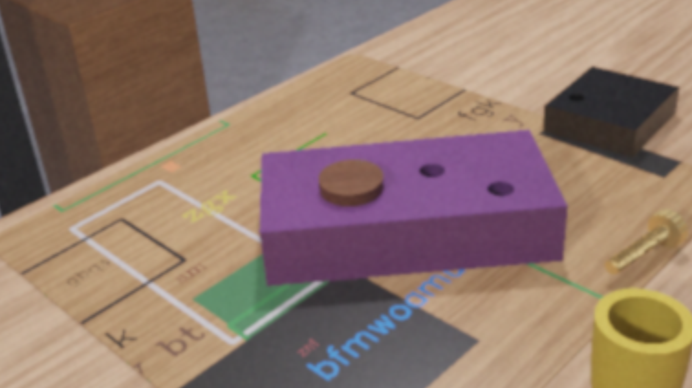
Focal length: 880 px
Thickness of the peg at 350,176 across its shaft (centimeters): 3.4 centimetres
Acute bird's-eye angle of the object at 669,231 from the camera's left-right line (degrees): 40°
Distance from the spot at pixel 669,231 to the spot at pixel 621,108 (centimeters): 11.6 centimetres
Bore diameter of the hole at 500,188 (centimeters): 1.4 centimetres
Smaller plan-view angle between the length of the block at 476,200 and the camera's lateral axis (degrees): 4°
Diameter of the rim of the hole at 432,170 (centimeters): 1.4 centimetres
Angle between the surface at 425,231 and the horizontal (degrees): 90°
